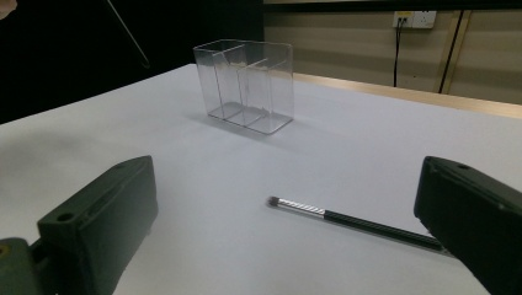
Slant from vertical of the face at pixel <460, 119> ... 90°
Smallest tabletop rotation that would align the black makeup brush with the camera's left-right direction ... 28°
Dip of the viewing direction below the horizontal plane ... 32°
